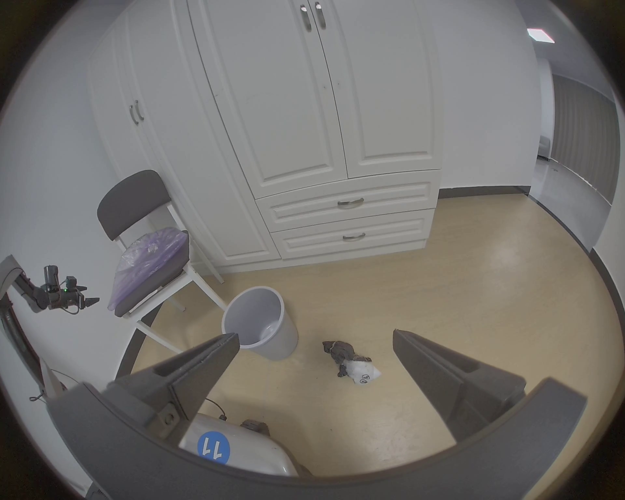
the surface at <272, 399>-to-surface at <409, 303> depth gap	16.1cm
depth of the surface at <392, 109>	43.3cm
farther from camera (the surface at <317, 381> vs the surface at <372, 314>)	the surface at <372, 314>
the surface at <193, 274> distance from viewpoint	53.3cm
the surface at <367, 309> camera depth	67.8cm
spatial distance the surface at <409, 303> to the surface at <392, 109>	74.4cm
